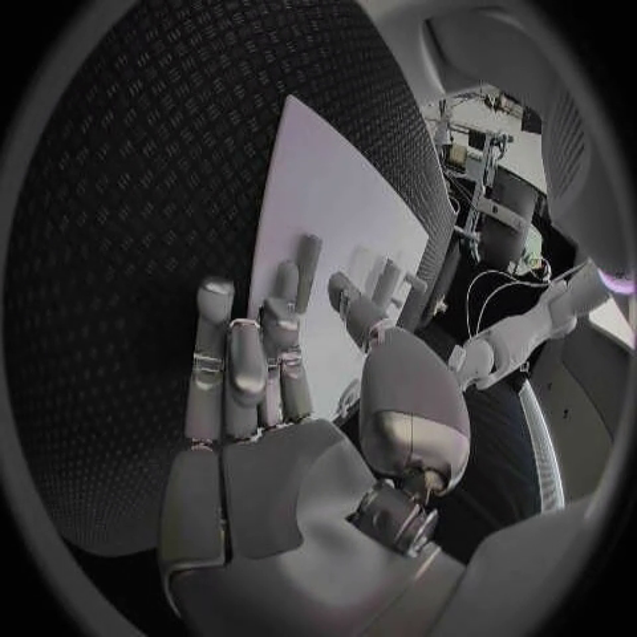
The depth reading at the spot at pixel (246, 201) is 92 millimeters.
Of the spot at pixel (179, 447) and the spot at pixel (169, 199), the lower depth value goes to the spot at pixel (169, 199).
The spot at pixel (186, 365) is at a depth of 105 millimeters.
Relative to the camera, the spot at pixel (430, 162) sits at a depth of 223 millimeters.
